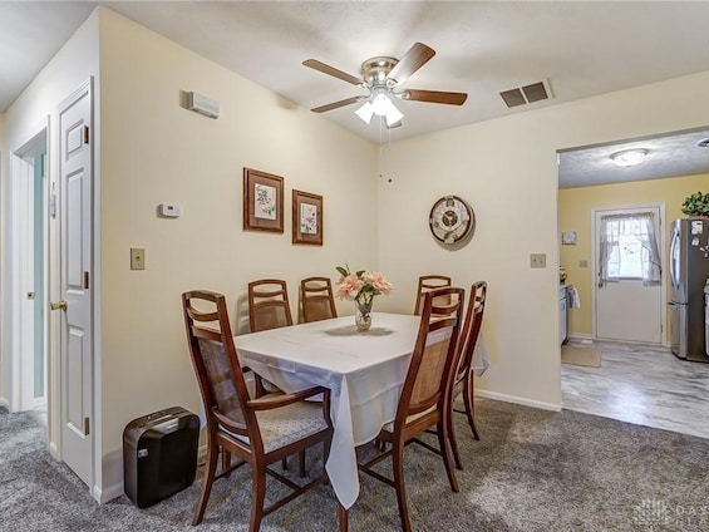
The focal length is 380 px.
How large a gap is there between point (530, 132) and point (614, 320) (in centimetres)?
399

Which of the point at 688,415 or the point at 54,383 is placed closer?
the point at 54,383

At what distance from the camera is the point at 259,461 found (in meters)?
1.49

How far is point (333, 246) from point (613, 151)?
10.3 ft

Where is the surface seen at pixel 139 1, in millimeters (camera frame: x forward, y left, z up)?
(1887, 1037, 1282)

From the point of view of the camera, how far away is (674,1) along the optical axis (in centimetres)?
176

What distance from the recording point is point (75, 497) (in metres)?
1.94

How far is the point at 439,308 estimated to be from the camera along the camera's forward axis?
5.26 ft

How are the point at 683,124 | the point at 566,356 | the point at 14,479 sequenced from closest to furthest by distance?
the point at 14,479
the point at 683,124
the point at 566,356

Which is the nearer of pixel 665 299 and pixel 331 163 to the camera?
pixel 331 163

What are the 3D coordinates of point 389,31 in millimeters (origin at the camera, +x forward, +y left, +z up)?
(2038, -192, 1261)

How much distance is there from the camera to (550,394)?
9.77 feet

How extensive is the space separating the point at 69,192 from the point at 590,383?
14.4 feet

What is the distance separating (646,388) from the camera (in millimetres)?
3432

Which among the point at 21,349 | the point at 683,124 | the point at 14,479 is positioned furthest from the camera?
the point at 21,349

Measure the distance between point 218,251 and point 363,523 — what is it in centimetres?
172

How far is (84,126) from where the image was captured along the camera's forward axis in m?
2.00

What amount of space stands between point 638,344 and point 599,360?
143 centimetres

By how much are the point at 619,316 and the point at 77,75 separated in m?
6.67

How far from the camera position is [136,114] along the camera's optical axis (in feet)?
6.73

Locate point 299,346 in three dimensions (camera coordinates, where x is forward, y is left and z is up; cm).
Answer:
(195, 28, -41)

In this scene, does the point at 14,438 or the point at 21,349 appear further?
the point at 21,349

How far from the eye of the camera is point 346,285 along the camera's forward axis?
7.34 ft
